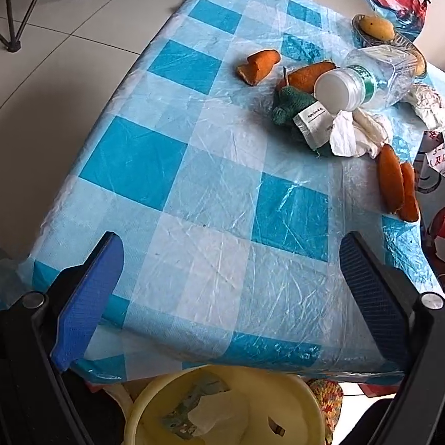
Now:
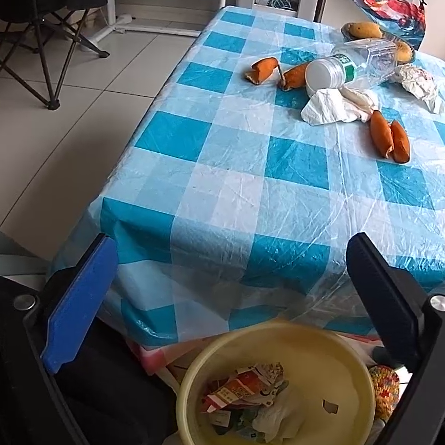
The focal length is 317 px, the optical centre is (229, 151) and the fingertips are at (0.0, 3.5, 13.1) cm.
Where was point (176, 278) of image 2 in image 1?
[127, 339]
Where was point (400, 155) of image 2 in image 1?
[409, 212]
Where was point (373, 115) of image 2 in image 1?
[384, 150]
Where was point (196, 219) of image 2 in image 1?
[158, 307]
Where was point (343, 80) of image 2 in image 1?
[361, 100]
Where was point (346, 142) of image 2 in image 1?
[351, 187]
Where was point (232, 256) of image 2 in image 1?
[201, 351]
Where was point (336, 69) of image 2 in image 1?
[355, 86]
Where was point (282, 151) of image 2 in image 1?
[276, 198]
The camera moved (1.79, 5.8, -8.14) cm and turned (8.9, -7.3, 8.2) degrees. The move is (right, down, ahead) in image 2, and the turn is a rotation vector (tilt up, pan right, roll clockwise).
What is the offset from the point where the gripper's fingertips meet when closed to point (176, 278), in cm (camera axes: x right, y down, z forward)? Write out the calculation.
Match in image 1: (127, 339)
Lens distortion: too large to triangulate
Depth by eye: about 24.8 cm
Right of the camera: about -4.5 cm
Down from the camera: about 10.7 cm
Offset = (right, down, depth) - fingertips = (-4.5, 10.7, 24.8) - (0.0, 3.5, 13.1) = (-4.5, 7.2, 11.7) cm
Between the fingers? no
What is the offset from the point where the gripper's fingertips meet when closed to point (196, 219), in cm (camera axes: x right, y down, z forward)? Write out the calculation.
Match in image 1: (158, 307)
Lens distortion: too large to triangulate
Depth by eye: about 21.5 cm
Right of the camera = (x - centre x) * depth / focal length = (196 - 229) * 21.5 / 317 = -2.2 cm
Down from the camera = (y - centre y) * depth / focal length = (219 - 151) * 21.5 / 317 = 4.6 cm
Offset = (right, down, depth) - fingertips = (-2.2, 4.6, 21.5) - (0.0, 3.5, 13.1) = (-2.2, 1.1, 8.4) cm
Between the fingers? no
